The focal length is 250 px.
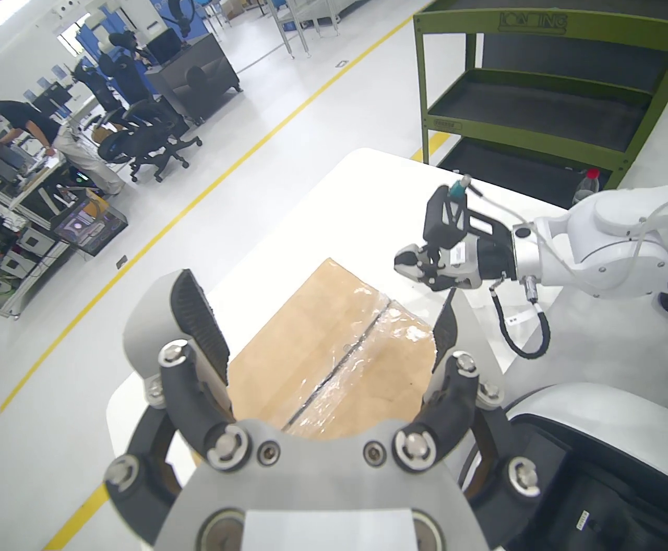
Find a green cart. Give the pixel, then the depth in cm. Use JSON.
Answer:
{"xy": [521, 110], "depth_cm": 82.2}

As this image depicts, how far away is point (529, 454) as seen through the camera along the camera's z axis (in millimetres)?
556

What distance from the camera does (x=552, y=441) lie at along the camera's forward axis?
54.8cm

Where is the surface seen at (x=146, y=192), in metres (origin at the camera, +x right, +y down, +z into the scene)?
(-1.865, -0.897, 2.533)

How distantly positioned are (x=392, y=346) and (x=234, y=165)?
2327 mm

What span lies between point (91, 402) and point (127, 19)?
3514 mm

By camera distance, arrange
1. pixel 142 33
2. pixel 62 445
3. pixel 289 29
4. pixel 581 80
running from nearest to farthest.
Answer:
1. pixel 581 80
2. pixel 62 445
3. pixel 142 33
4. pixel 289 29

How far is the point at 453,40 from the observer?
2031mm

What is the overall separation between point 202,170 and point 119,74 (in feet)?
3.532

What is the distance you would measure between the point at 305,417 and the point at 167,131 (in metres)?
3.182

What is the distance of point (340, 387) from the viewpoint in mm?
274

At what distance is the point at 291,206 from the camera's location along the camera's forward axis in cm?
163.0

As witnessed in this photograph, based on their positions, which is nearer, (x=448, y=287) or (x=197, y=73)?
(x=448, y=287)

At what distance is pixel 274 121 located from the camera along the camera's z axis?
230.9 cm

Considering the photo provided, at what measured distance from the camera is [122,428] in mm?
540

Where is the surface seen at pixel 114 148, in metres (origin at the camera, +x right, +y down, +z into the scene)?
(-2.137, -1.312, 2.397)

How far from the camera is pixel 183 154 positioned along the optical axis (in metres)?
2.654
